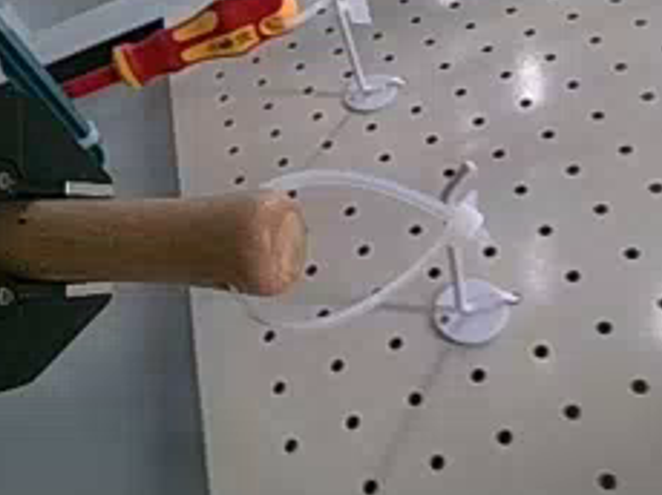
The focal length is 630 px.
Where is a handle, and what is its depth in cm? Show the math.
Position in the image: (113, 243)
Edges: (105, 200), (105, 280)
Apparent size = 280 - 200 = 80 px
Actual size ≈ 1.4 cm
Depth = focal length * actual size / apparent size = 630 * 1.4 / 80 = 11.0 cm
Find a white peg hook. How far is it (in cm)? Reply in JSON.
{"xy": [464, 309], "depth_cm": 28.3}
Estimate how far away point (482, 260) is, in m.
0.303
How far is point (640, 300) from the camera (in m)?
0.271
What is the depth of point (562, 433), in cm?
24.6
